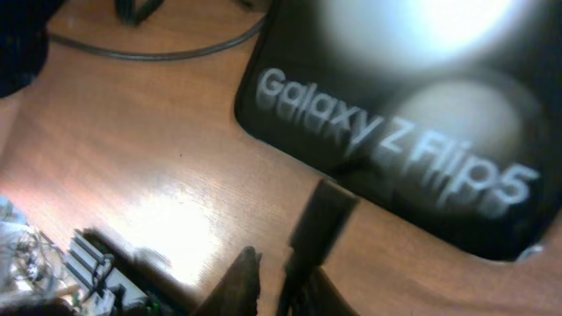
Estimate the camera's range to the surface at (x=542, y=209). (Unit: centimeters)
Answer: 20.1 cm
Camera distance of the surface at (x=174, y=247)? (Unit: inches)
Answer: 14.1 in
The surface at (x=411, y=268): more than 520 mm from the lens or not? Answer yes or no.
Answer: no
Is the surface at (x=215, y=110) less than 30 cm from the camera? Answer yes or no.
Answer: no
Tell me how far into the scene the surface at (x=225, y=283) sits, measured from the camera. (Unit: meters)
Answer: 0.068 m
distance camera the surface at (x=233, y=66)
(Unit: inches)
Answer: 14.2 in
